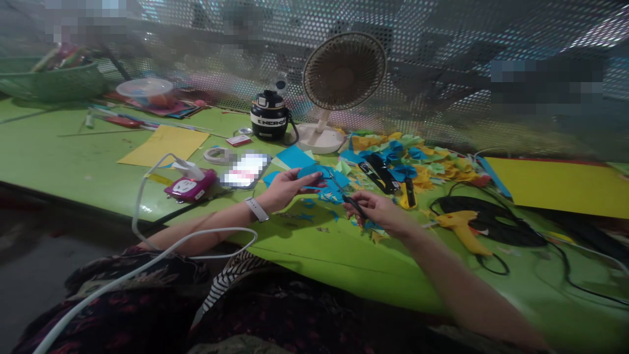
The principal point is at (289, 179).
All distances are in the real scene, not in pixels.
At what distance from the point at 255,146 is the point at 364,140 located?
1.267ft

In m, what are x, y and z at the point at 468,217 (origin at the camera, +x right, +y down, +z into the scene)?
(0.408, 0.116, 0.349)

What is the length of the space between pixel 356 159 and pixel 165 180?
492 mm

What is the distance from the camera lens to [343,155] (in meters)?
0.509

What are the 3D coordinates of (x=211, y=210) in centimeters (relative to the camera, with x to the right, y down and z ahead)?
(-16.7, 8.7, 32.2)

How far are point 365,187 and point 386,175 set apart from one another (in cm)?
7.0

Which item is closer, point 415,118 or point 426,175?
point 426,175

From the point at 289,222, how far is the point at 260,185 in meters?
0.140

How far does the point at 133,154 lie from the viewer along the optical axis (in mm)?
416

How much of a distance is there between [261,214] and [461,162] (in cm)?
64.0

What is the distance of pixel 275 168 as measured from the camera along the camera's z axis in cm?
43.7

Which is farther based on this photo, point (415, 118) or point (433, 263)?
point (415, 118)

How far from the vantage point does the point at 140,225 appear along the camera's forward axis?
11.23 inches

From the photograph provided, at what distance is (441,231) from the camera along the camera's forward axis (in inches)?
13.68

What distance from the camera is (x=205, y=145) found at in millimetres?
471

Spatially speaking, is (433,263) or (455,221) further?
(455,221)

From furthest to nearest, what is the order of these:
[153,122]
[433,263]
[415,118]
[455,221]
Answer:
1. [415,118]
2. [153,122]
3. [455,221]
4. [433,263]

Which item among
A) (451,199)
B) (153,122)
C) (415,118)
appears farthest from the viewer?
(415,118)

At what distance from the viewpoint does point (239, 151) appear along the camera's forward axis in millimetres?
489

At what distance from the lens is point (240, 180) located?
15.85 inches

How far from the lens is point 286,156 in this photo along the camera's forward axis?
470 mm

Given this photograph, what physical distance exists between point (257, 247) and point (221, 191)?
0.176 m

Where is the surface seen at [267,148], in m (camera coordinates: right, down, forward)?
(-0.076, -0.131, 0.497)
